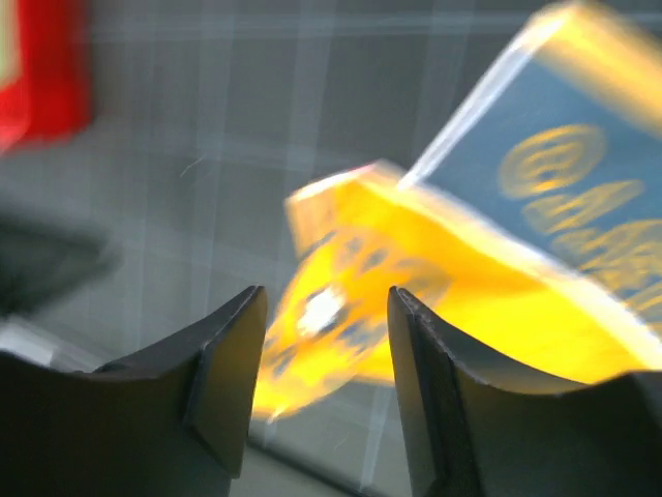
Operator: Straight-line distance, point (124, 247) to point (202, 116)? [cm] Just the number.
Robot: 19.0
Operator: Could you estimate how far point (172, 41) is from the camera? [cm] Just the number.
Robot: 39.5
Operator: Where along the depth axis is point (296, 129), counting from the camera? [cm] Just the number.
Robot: 34.9
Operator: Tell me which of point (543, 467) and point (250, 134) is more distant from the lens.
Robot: point (250, 134)
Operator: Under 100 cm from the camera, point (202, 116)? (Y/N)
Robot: Y.
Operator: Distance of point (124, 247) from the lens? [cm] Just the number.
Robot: 47.2
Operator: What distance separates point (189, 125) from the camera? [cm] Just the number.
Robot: 40.1
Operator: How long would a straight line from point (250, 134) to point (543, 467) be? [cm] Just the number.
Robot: 36.2
